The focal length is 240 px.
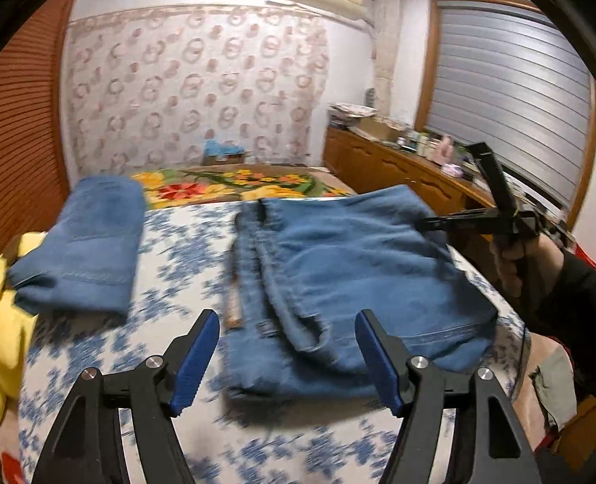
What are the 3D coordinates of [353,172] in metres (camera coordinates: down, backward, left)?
(-0.579, -1.952, -0.460)

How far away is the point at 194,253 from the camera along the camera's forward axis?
28.7 centimetres

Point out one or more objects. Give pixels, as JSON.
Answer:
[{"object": "yellow plush toy", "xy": [1, 328]}]

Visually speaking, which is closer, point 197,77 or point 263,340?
point 263,340

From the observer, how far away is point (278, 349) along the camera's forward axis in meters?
0.17

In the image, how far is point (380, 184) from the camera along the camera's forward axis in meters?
1.69

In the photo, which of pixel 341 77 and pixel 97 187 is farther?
pixel 341 77

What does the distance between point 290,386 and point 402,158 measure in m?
1.64

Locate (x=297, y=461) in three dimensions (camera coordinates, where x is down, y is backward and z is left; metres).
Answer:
(0.156, -0.122, -0.002)

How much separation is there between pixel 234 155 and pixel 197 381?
192.0 centimetres

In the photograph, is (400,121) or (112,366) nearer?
(112,366)

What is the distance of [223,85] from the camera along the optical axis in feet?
5.20

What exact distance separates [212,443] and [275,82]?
2.17 m

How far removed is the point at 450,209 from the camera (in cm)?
119.7

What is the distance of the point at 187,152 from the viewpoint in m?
1.77

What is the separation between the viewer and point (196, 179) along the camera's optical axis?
1170 millimetres

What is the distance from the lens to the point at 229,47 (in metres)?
1.40

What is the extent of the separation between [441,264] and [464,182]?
134.8 centimetres
